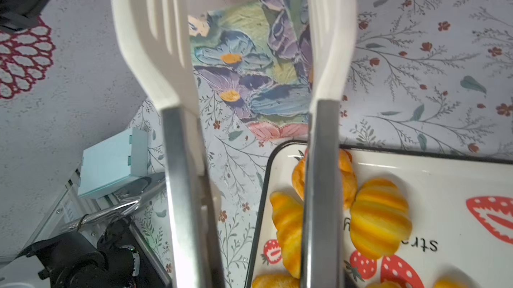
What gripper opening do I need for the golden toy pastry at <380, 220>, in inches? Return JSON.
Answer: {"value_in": 2.6}
